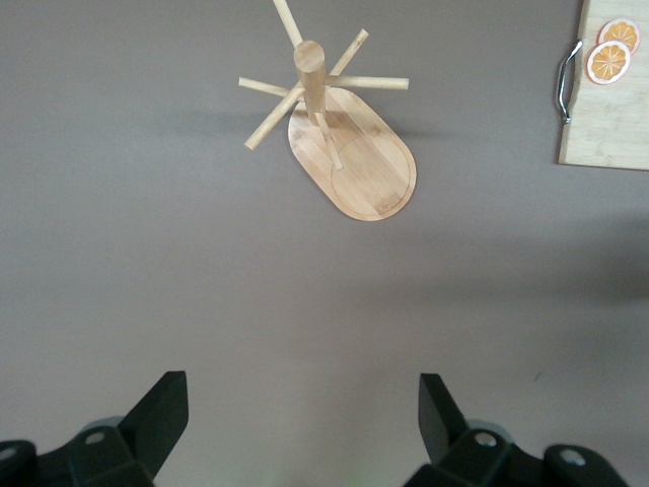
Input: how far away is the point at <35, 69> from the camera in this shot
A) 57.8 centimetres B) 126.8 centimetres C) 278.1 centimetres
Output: A
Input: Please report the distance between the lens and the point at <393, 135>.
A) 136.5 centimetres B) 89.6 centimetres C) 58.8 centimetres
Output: C
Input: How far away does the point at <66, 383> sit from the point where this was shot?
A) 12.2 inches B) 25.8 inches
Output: B
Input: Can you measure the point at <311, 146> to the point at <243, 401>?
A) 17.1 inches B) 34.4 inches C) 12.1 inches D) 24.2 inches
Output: A
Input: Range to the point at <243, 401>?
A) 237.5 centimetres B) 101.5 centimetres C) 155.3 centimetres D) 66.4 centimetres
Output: D
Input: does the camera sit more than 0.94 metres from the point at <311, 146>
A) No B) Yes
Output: A
